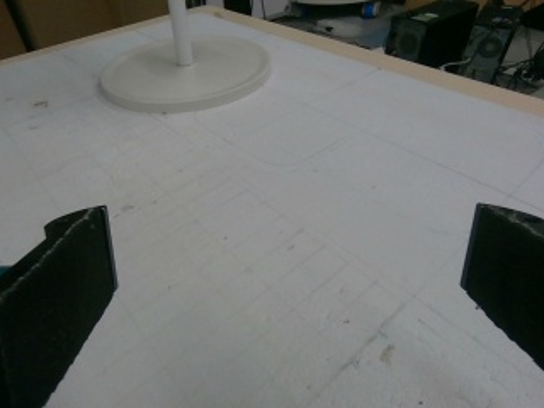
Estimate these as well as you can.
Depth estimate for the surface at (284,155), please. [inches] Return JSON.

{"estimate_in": 12.6}

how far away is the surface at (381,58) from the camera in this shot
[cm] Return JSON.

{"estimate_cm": 47.2}

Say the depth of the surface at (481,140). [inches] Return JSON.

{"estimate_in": 13.0}

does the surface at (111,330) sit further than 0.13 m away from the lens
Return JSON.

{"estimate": true}

